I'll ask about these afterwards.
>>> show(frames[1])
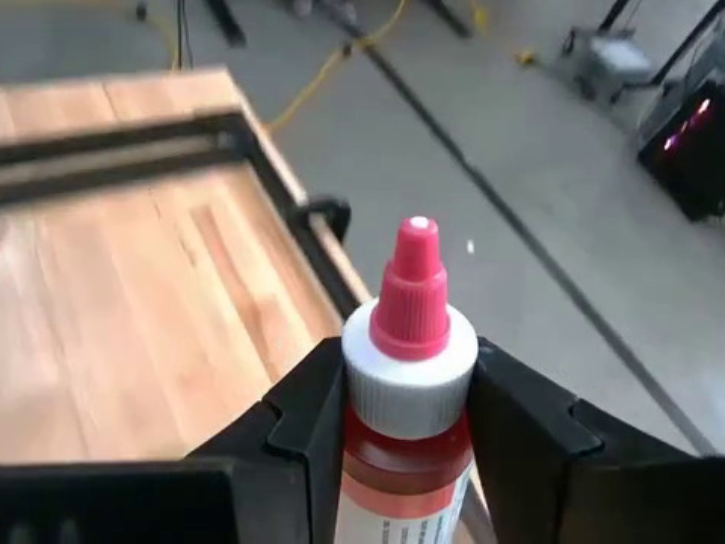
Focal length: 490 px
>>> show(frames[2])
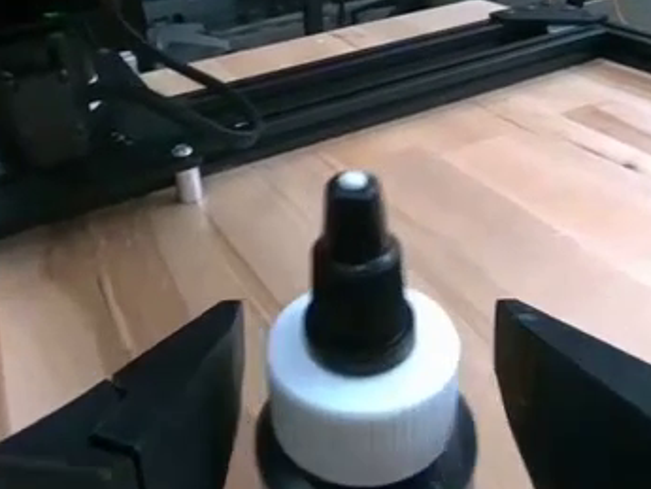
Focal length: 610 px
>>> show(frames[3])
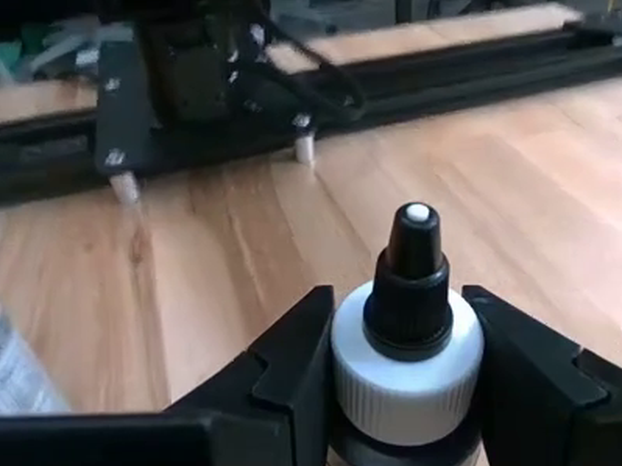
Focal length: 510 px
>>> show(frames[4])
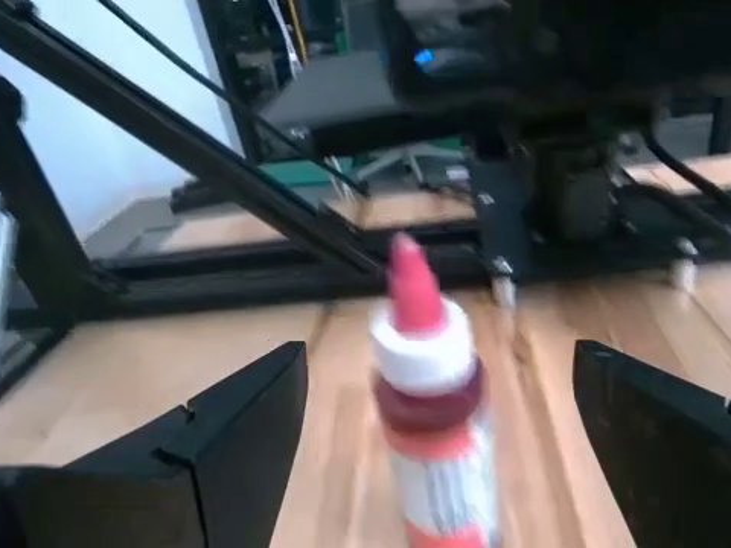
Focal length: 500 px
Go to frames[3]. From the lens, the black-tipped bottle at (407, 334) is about 3.2 inches away.
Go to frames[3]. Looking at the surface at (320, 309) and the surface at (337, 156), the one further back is the surface at (337, 156).
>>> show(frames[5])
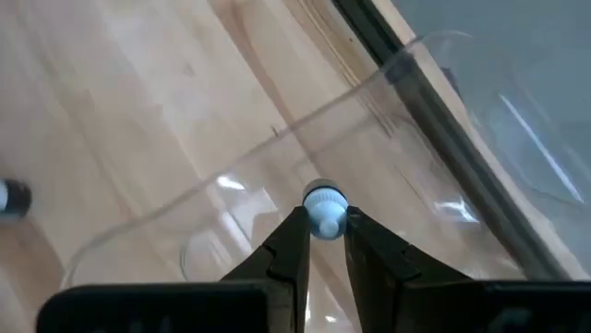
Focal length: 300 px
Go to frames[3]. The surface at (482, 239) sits 9.7 inches from the camera.
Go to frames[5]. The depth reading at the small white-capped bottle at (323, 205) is 4.1 inches.
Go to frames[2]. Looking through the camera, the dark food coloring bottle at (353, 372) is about 3.4 inches away.
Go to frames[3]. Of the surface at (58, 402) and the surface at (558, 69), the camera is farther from the surface at (558, 69).
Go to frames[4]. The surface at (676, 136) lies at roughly 99.9 inches from the camera.
